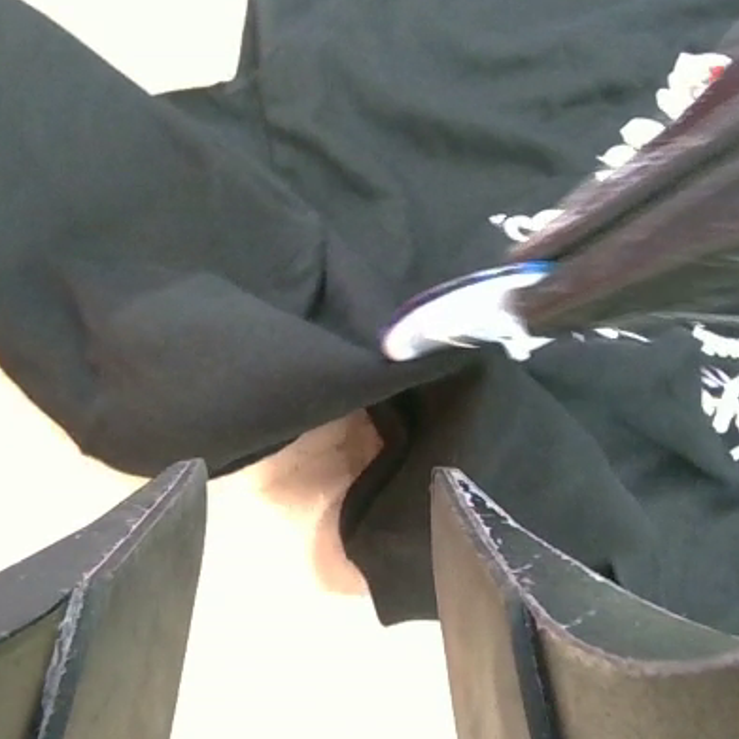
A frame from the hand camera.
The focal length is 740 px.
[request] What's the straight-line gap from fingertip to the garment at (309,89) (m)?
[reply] roughly 0.190 m
